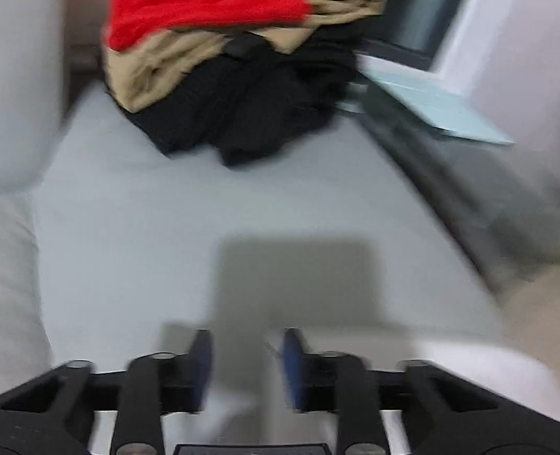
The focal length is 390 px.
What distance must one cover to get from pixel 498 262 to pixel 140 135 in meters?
0.388

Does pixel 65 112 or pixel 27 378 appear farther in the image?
pixel 65 112

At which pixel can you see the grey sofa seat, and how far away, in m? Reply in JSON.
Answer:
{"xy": [251, 201], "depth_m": 0.262}

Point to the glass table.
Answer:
[461,149]

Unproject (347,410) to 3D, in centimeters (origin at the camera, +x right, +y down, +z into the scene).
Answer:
(1.4, 3.7, 7.3)

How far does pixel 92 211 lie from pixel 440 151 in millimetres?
452

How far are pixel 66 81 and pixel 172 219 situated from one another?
21.2 centimetres

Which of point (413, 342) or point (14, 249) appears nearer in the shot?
point (413, 342)

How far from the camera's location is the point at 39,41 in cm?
28.5

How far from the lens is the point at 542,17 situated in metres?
0.795

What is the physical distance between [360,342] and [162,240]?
0.136m

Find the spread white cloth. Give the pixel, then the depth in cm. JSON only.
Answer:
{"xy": [487, 374], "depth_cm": 17.2}

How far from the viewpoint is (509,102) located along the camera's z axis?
37.95 inches

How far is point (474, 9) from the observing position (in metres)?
0.769

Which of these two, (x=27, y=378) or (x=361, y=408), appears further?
(x=27, y=378)

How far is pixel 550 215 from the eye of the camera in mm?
502

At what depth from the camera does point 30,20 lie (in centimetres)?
27.1

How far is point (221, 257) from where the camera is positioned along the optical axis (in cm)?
22.8

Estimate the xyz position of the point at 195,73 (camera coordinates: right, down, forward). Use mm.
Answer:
(-64, -120, 284)

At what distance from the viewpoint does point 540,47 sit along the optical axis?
0.874 m
